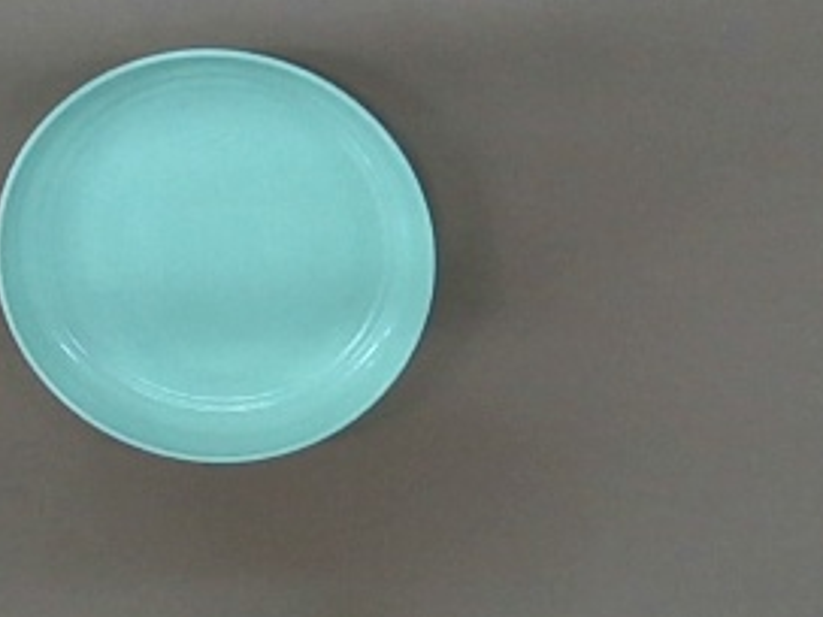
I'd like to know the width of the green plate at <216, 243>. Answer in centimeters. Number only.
19.6
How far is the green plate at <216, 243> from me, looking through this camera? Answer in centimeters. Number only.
54.7
